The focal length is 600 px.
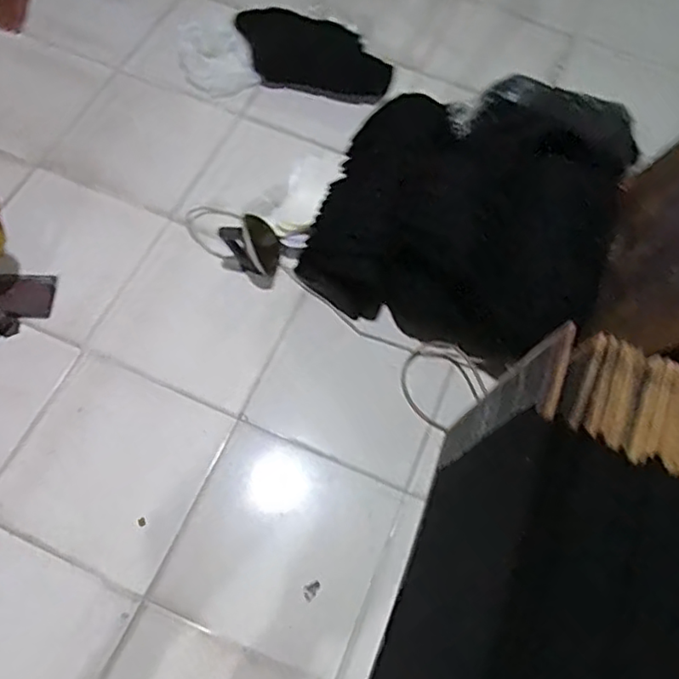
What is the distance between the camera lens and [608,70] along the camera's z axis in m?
1.89

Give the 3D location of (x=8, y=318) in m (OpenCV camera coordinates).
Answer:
(-0.776, -0.049, 1.410)

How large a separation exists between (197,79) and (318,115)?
1.220ft

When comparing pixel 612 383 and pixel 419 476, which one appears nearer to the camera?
pixel 612 383

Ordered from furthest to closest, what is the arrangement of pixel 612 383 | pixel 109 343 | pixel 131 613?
pixel 109 343 → pixel 131 613 → pixel 612 383

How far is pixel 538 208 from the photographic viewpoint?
149.7 cm

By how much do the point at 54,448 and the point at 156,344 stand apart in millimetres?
319

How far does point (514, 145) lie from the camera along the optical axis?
1.49 metres

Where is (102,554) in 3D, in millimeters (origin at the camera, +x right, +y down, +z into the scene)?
(-485, 440, 1233)

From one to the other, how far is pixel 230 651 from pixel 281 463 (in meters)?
0.38

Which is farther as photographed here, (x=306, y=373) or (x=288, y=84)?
(x=288, y=84)

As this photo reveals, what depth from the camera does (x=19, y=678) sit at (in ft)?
3.72

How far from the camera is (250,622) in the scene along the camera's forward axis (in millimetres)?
1192

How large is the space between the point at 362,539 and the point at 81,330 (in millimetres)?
817

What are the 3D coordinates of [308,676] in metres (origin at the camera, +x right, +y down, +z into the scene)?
(-0.059, 0.640, 1.145)

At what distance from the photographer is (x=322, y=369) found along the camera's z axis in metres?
1.41

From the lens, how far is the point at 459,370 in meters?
1.42

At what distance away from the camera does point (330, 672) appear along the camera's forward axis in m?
1.14

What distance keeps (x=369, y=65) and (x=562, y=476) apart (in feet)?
4.39

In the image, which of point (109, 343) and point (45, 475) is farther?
point (109, 343)

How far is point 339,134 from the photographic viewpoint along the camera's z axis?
1.76 m

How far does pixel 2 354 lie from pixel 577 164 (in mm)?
1455

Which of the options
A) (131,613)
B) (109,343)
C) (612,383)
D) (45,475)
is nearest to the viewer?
(612,383)
